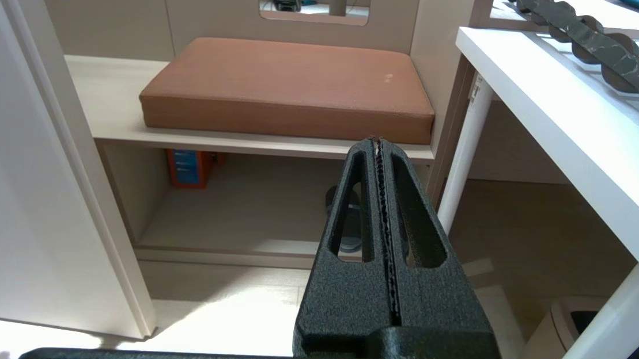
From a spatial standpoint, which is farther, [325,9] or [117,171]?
[325,9]

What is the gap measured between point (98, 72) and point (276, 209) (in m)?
0.674

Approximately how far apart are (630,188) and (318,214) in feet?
3.068

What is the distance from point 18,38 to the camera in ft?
1.626

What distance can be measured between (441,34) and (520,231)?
77.8cm

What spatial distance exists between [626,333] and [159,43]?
1.302m

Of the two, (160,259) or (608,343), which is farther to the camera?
(160,259)

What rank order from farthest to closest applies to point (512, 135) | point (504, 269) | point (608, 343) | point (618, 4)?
point (512, 135) > point (504, 269) > point (618, 4) > point (608, 343)

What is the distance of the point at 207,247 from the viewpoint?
1066 millimetres

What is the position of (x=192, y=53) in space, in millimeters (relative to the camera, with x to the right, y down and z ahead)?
(-352, -350, 1031)

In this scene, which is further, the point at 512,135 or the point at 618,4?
the point at 512,135

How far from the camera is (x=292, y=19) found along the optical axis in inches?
44.23

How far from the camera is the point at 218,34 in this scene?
1157 millimetres

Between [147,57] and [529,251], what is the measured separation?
139.2 centimetres

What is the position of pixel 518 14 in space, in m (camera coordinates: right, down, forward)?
(0.379, -0.314, 0.668)

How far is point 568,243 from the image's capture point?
1.194 m

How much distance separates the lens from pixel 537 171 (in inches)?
56.40

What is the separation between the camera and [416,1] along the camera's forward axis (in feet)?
3.515

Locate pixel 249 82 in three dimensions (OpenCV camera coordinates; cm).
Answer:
(-16.8, -23.5, 89.8)

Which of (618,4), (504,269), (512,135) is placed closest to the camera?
(618,4)

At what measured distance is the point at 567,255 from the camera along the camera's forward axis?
45.20 inches

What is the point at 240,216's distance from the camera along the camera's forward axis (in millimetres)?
1158

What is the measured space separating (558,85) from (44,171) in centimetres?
78.3
